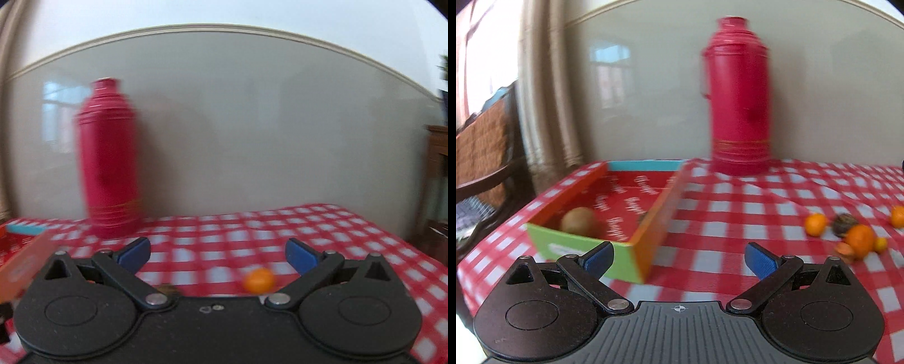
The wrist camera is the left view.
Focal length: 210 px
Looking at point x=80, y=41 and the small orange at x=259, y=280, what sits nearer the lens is the small orange at x=259, y=280.
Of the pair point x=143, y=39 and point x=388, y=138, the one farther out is point x=388, y=138.
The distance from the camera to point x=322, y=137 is 57.2 centimetres.
